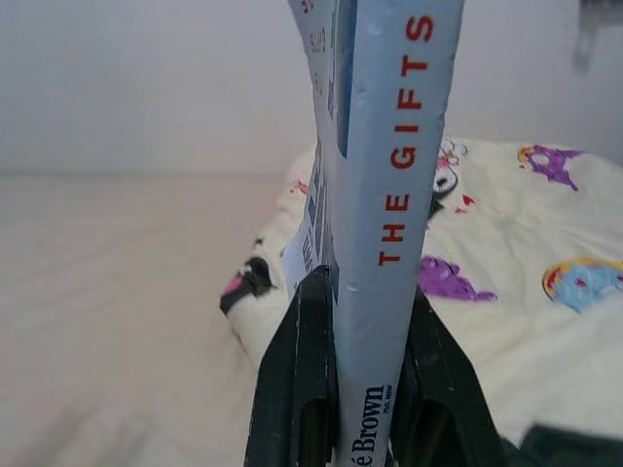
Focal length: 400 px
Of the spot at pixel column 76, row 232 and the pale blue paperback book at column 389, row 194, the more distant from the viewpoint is the spot at pixel column 76, row 232.
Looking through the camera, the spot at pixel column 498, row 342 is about 13 in away.
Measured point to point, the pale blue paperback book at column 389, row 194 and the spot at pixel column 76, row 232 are 34 in apart.
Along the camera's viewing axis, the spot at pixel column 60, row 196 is 36 in out.
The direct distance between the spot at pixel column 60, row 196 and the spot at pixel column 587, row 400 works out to 40 in.
